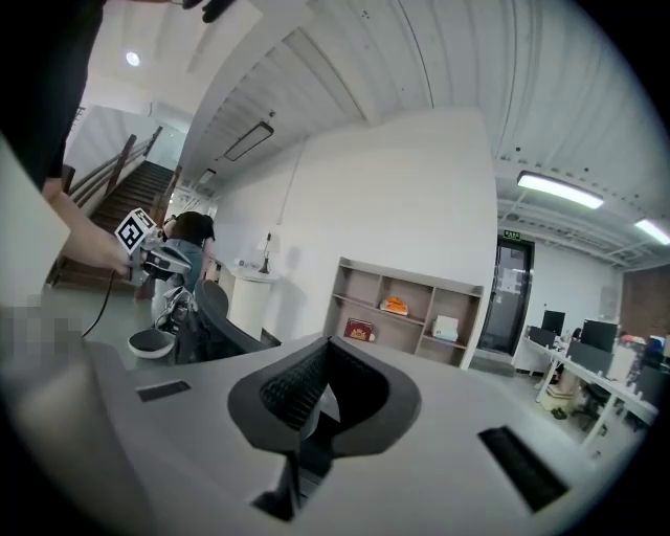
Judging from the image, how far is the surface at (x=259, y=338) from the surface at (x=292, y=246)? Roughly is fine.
37 in

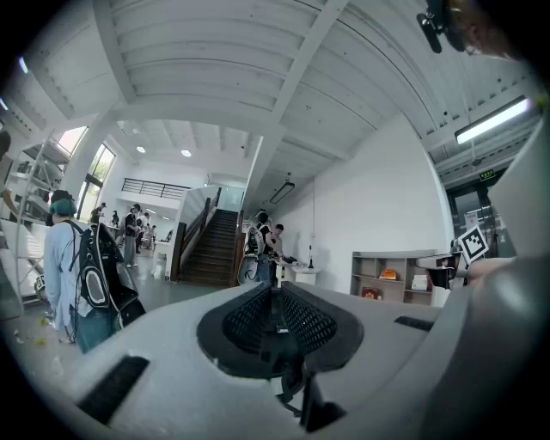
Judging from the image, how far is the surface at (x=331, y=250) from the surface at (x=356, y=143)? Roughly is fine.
68 in

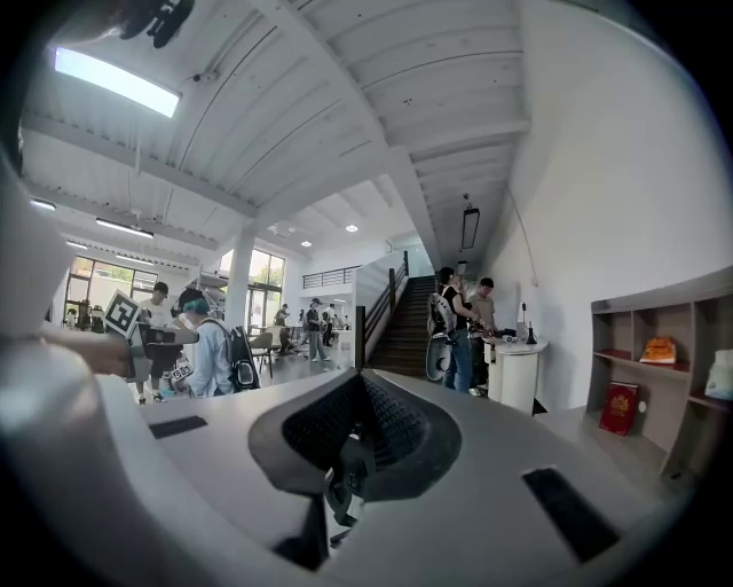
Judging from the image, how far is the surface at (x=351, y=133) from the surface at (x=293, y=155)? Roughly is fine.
25 in

